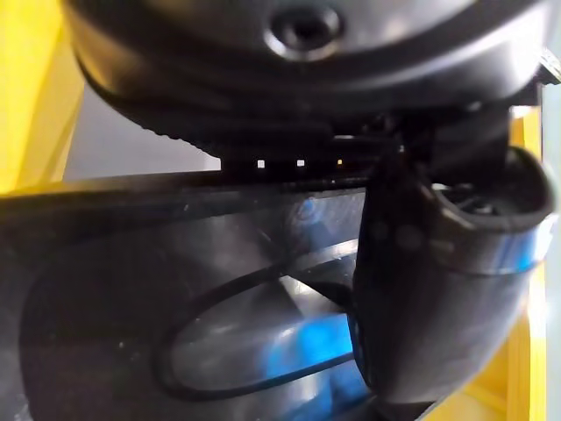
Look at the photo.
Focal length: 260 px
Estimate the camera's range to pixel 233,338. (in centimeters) 9.1
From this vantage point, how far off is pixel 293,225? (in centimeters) 9.7
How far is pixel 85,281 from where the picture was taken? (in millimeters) 62
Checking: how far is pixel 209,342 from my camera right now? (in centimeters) 8.3
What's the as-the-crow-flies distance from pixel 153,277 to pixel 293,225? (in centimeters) 4.8
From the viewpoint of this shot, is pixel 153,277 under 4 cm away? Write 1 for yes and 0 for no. 0
